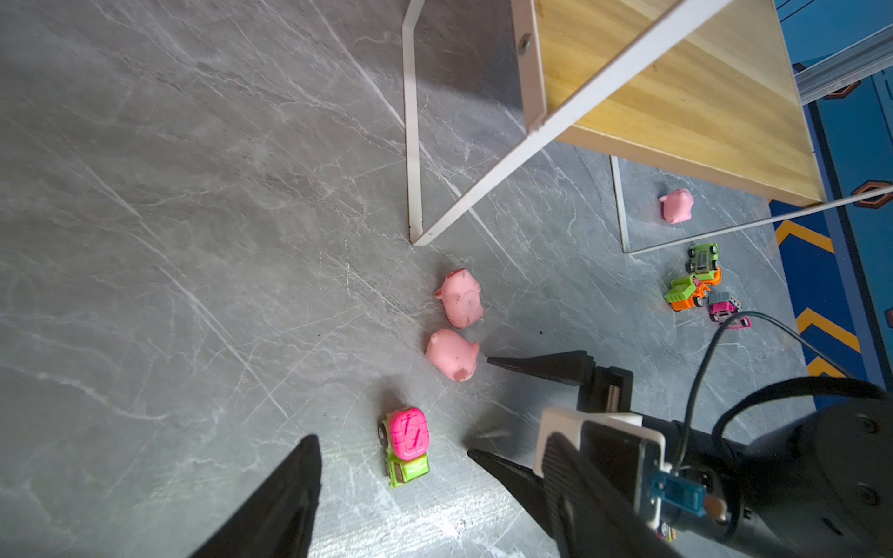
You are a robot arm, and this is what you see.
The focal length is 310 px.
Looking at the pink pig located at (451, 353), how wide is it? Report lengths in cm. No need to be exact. 4 centimeters
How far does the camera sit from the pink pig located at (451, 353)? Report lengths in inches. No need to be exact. 10 inches
